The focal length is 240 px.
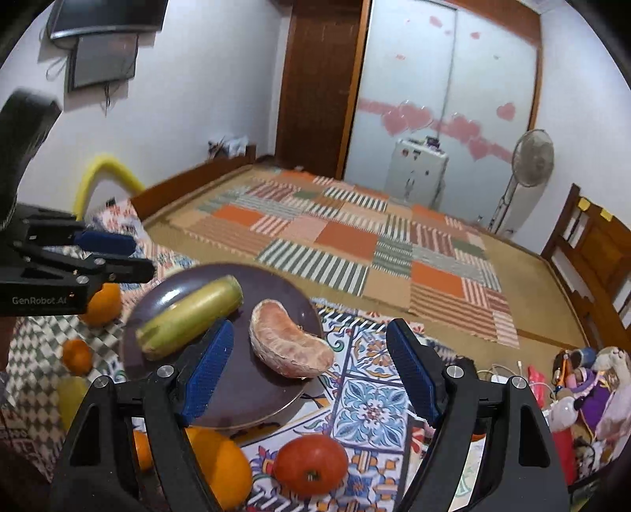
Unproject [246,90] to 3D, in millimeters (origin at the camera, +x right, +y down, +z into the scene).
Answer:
(-583, -1617, 1844)

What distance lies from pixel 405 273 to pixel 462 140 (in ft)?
5.108

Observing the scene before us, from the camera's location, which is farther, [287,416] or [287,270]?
[287,270]

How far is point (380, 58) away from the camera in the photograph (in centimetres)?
134.6

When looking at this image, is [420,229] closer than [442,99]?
Yes

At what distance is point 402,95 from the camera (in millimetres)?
1459

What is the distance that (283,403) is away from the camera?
0.156 m

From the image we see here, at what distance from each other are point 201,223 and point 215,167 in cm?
42.2

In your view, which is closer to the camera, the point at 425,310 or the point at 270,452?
the point at 270,452

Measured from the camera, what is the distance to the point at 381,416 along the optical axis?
174mm

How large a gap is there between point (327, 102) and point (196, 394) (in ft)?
8.970

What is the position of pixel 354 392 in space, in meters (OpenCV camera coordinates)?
(0.042, 0.118, 0.194)

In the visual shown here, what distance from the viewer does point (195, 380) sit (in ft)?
0.223

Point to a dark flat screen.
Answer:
[104, 47]

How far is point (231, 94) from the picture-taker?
168.1cm

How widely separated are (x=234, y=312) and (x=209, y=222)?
609 mm

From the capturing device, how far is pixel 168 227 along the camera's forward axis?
0.714 metres

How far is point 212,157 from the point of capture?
168.7cm
